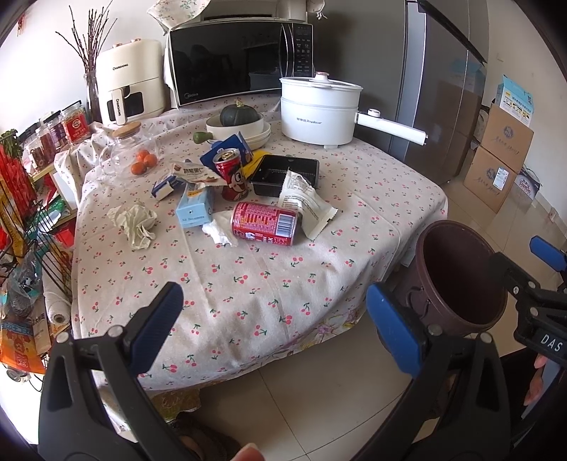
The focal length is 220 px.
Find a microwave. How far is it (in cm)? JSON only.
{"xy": [241, 60], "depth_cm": 50.2}
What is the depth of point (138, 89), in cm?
47.9
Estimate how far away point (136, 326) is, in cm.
6.6
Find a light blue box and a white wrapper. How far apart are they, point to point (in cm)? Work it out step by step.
Light blue box: pixel (195, 209), depth: about 29.9 cm
White wrapper: pixel (304, 202), depth: about 31.4 cm
Difference in the image plane: about 15.9 cm
Depth difference = 31.4 - 29.9 = 1.5 cm
Total distance = sqrt(difference in the image plane^2 + depth difference^2) = sqrt(15.9^2 + 1.5^2) = 16.0 cm
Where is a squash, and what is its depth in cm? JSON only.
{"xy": [241, 122], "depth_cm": 49.0}
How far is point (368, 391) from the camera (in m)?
0.372
